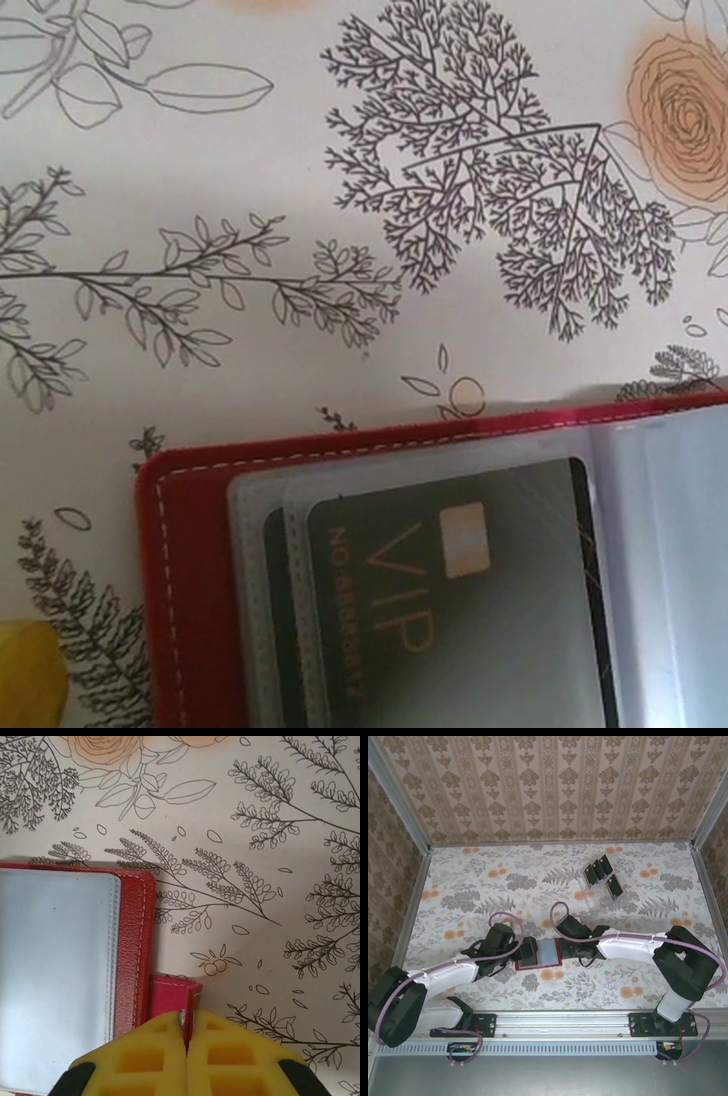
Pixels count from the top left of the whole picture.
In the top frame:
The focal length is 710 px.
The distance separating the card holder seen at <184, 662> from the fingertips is 1.3 inches.
